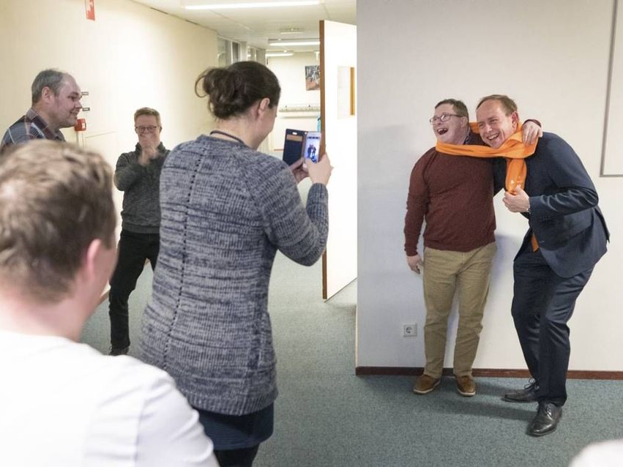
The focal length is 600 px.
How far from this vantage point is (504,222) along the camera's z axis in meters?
3.22

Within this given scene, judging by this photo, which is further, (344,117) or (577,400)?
(344,117)

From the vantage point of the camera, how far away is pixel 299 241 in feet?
4.97

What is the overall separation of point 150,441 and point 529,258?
96.5 inches

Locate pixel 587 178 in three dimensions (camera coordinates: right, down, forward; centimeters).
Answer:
(114, -23, 252)

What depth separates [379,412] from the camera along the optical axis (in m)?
2.99

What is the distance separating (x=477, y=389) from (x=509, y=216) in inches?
37.2

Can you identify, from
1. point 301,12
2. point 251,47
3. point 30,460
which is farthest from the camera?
point 251,47

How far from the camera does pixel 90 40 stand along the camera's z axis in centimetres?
478

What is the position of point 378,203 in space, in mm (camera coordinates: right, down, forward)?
(363, -162, 3275)

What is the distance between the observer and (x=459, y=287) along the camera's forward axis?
3.09 meters

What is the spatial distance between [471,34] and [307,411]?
2074mm

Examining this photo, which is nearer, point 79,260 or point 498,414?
point 79,260

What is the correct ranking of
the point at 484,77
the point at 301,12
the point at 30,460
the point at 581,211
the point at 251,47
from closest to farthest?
the point at 30,460 < the point at 581,211 < the point at 484,77 < the point at 301,12 < the point at 251,47

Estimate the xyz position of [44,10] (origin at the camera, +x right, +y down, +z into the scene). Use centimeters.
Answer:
(-185, -154, 407)

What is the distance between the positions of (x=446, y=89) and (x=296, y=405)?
5.90 ft

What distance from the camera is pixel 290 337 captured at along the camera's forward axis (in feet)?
13.1

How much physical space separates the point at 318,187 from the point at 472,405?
6.10ft

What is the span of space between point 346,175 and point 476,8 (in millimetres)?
2080

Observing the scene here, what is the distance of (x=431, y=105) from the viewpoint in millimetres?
3129

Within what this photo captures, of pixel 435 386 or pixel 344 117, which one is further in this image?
pixel 344 117

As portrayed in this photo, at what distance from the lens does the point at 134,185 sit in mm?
3340

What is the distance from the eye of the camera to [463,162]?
9.40ft
